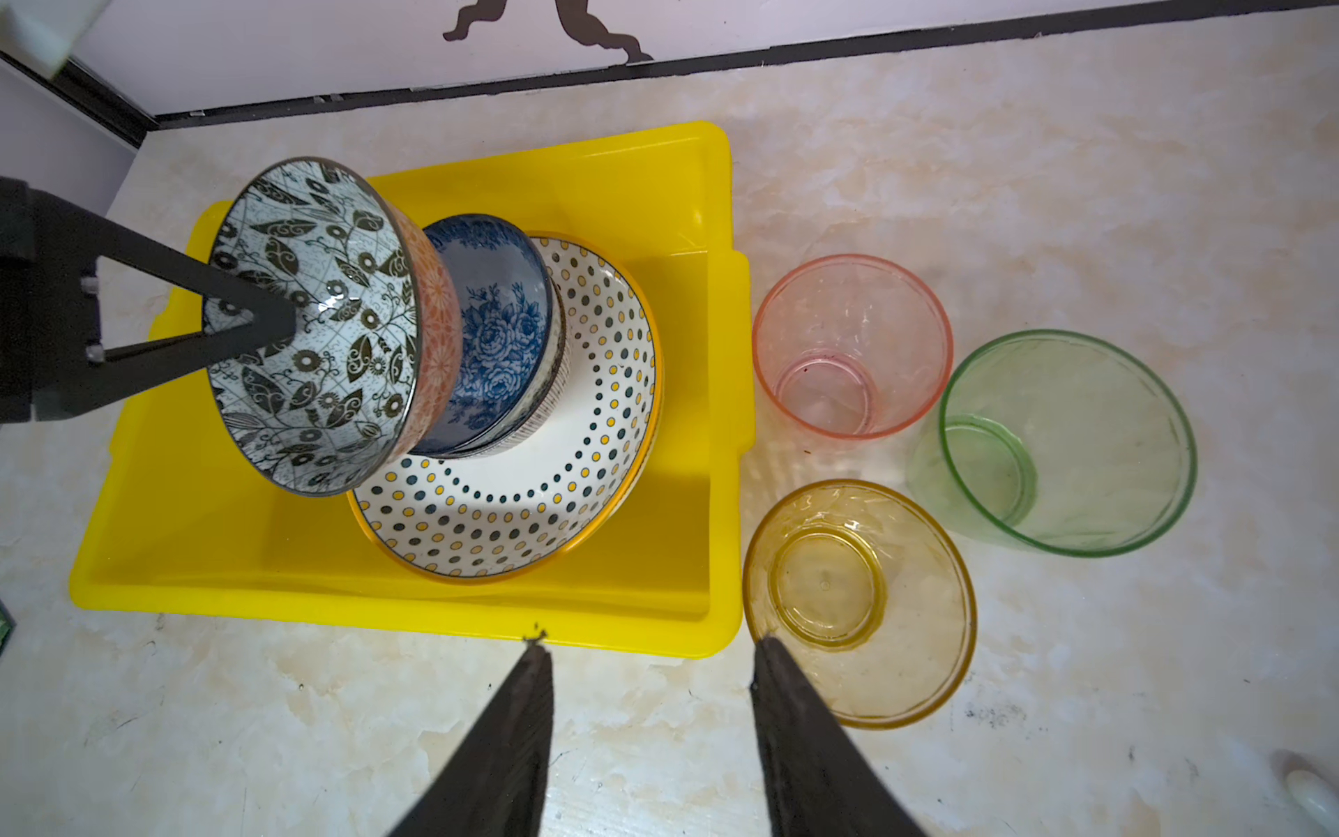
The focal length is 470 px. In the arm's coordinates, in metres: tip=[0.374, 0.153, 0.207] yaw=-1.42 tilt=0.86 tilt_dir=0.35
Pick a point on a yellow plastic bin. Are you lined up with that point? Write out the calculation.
Yellow plastic bin: pixel (363, 602)
Going straight down, the gripper lands at: (702, 629)
Gap right in the picture ~ -0.155 m
Gap up in the picture ~ 0.010 m
Picture right, in the arm's axes = (cos(yaw), sin(yaw)) = (cos(-1.42), sin(-1.42)) = (0.150, -0.989)
Picture up, in the arm's axes = (-sin(yaw), cos(yaw)) = (0.989, 0.150)
Move = gap right * picture right + gap up * picture up = -0.155 * (0.150, -0.989) + 0.010 * (0.989, 0.150) = (-0.013, 0.155) m
Target = tip + move = (0.374, 0.153) + (-0.013, 0.155) = (0.361, 0.308) m
Distance to move = sqrt((-0.013)**2 + 0.155**2) = 0.156 m
Lined up (within 0.02 m)? 0.156 >= 0.02, so no
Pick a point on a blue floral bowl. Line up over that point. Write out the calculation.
Blue floral bowl: pixel (492, 326)
Going straight down, the gripper lands at: (702, 629)
Gap right in the picture ~ -0.120 m
Gap up in the picture ~ 0.152 m
Picture right, in the arm's axes = (cos(yaw), sin(yaw)) = (cos(-1.42), sin(-1.42)) = (0.150, -0.989)
Picture up, in the arm's axes = (-sin(yaw), cos(yaw)) = (0.989, 0.150)
Move = gap right * picture right + gap up * picture up = -0.120 * (0.150, -0.989) + 0.152 * (0.989, 0.150) = (0.132, 0.141) m
Target = tip + move = (0.374, 0.153) + (0.132, 0.141) = (0.506, 0.294) m
Distance to move = sqrt(0.132**2 + 0.141**2) = 0.193 m
Lined up before the move (within 0.02 m)? 0.193 >= 0.02, so no
